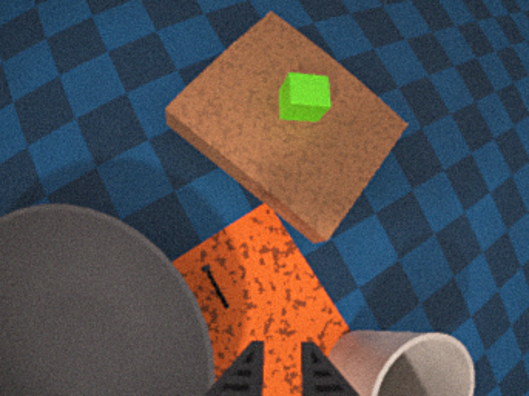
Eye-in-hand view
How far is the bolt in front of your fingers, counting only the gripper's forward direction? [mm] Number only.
105
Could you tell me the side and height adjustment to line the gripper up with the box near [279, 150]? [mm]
left: 2, up: 28
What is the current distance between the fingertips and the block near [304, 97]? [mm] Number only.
147
